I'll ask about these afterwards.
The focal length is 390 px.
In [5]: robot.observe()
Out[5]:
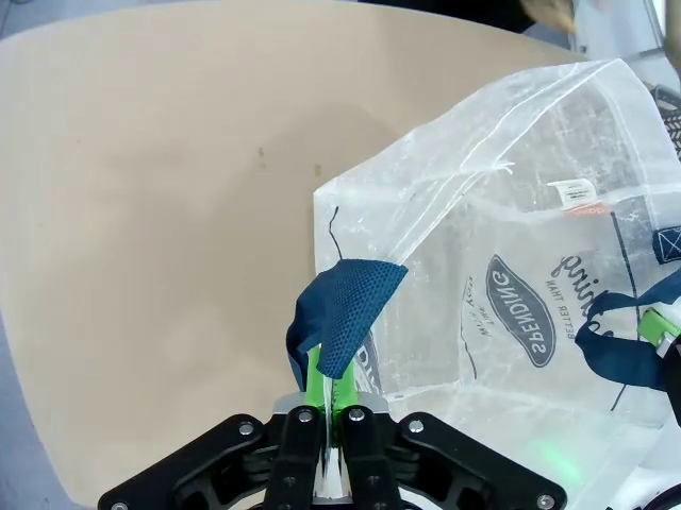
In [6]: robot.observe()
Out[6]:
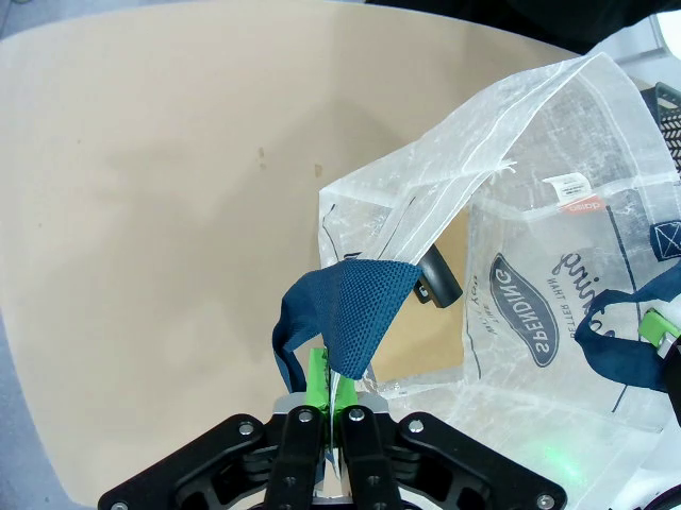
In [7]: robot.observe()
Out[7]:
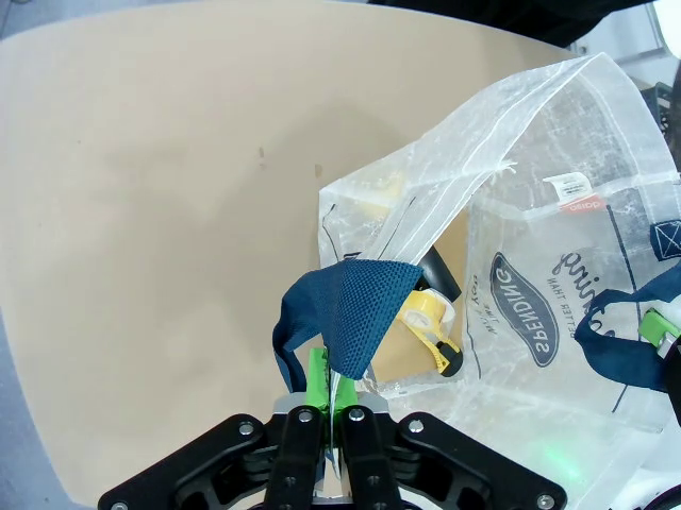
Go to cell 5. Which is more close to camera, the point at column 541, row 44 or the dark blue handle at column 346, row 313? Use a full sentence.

Between the point at column 541, row 44 and the dark blue handle at column 346, row 313, the one closer to the camera is the dark blue handle at column 346, row 313.

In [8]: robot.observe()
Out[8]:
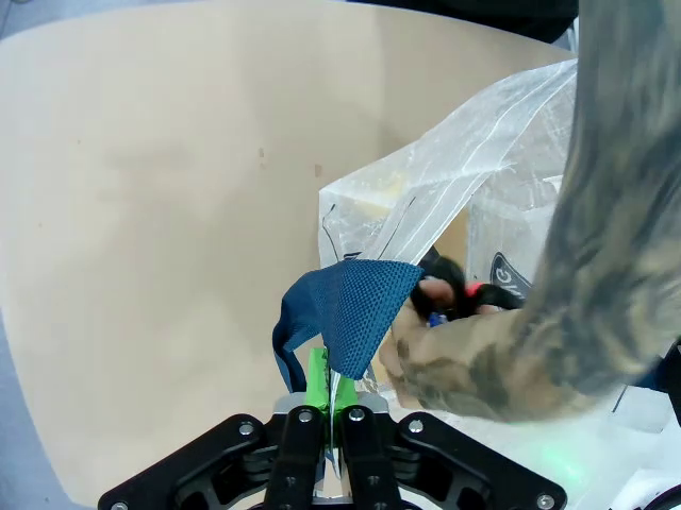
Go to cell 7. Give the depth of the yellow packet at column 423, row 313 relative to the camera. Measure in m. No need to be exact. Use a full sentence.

The camera is separated from the yellow packet at column 423, row 313 by 0.38 m.

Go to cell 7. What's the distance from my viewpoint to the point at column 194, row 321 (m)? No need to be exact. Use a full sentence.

The point at column 194, row 321 lies at roughly 0.38 m from the camera.

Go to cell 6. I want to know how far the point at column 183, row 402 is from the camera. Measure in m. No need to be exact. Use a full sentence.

The depth of the point at column 183, row 402 is 0.38 m.

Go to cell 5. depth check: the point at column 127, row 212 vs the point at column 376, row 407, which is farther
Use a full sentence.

From the camera's viewpoint, the farther of the point at column 127, row 212 and the point at column 376, row 407 is the point at column 127, row 212.

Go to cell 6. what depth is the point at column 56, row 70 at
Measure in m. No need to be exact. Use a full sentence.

Looking through the camera, the point at column 56, row 70 is about 0.31 m away.

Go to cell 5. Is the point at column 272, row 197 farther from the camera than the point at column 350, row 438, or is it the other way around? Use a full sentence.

For the point at column 272, row 197 versus the point at column 350, row 438, the deeper object is the point at column 272, row 197.

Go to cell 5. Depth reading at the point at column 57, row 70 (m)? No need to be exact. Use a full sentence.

Looking through the camera, the point at column 57, row 70 is about 0.31 m away.

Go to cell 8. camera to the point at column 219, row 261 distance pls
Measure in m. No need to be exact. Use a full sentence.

The point at column 219, row 261 sits 0.38 m from the camera.

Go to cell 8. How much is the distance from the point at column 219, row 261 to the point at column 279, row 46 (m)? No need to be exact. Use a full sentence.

The straight-line distance between the point at column 219, row 261 and the point at column 279, row 46 is 0.24 m.

